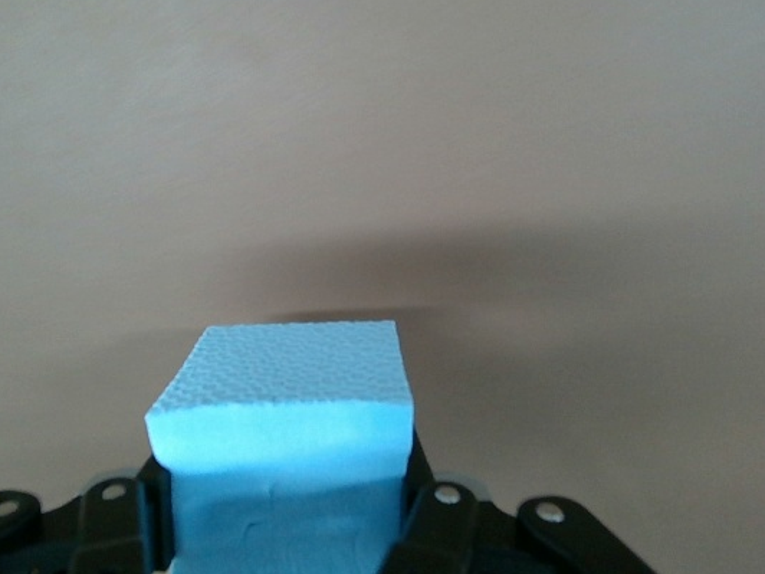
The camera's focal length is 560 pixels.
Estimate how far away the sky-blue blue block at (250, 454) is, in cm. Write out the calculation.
Physical span ≈ 5.3 cm
Edges: (157, 457), (408, 450)
Apparent span = √((408 - 157)² + (457 - 450)²) = 251 px
Distance from the camera = focal length · physical span / apparent span = 560 · 5.3 / 251 = 11.8 cm
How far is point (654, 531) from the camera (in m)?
0.247
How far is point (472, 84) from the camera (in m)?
0.223
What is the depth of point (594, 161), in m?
0.227
